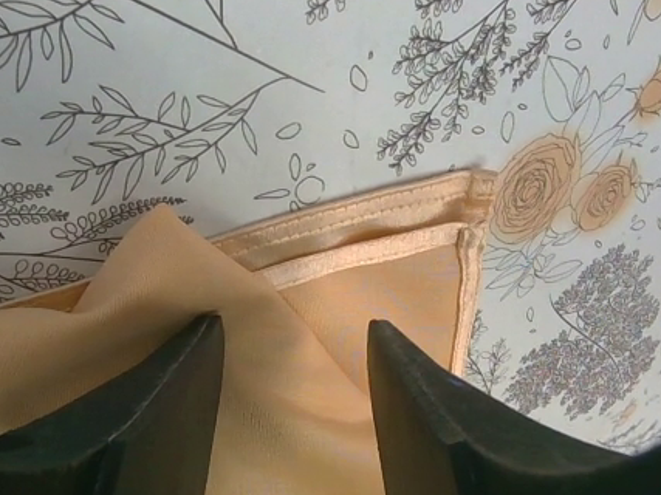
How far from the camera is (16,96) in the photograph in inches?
4.21

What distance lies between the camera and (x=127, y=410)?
8.5 centimetres

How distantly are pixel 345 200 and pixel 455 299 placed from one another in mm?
63

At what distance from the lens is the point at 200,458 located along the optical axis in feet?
0.405

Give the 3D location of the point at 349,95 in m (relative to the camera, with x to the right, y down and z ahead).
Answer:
(0.004, -0.036, 0.144)

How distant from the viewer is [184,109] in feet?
0.409

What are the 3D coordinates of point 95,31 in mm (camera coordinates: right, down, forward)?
(-43, -39, 109)

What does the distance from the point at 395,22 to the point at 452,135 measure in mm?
39

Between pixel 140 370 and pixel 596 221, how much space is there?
18.4cm

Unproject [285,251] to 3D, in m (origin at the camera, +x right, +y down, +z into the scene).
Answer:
(-0.012, 0.001, 0.158)

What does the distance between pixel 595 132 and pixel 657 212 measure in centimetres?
7.0

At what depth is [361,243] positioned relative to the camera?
169mm

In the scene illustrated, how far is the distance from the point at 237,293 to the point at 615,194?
0.499ft

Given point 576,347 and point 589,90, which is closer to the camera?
point 589,90

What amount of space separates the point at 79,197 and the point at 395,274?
96 millimetres

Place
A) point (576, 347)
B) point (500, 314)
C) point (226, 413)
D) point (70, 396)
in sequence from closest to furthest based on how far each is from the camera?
1. point (70, 396)
2. point (226, 413)
3. point (500, 314)
4. point (576, 347)

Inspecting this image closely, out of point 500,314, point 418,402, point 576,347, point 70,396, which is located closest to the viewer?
point 418,402

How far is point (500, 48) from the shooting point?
0.530 feet

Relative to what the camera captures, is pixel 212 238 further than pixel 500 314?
No

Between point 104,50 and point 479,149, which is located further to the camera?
point 479,149

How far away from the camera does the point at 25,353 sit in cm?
12.1

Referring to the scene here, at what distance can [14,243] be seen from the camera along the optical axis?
120mm

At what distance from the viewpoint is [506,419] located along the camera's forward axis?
3.37 inches
